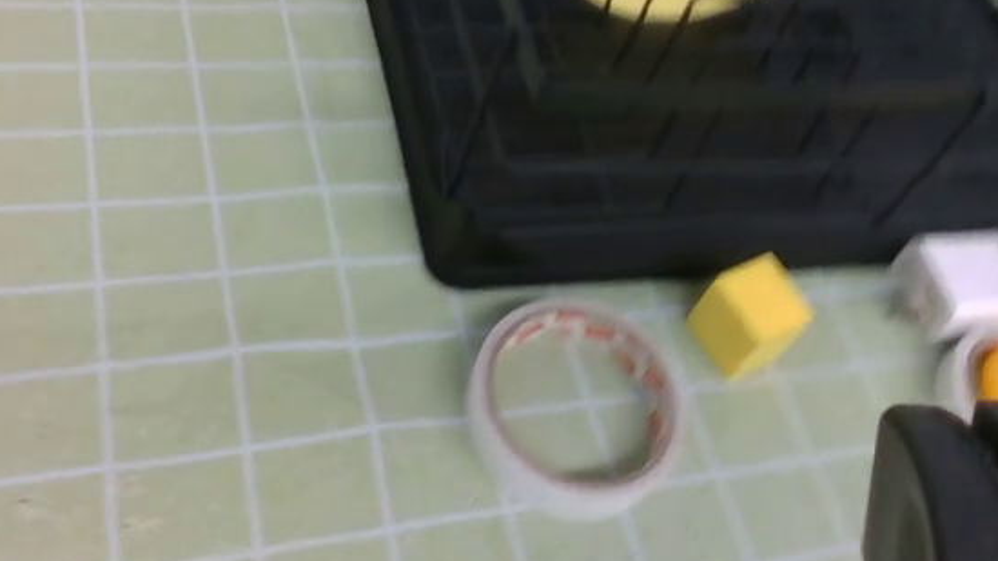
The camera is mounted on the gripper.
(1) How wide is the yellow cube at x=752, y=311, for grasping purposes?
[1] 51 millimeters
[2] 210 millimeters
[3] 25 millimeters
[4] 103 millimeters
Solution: 1
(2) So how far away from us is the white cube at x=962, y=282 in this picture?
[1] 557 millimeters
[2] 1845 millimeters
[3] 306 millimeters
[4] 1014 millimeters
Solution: 1
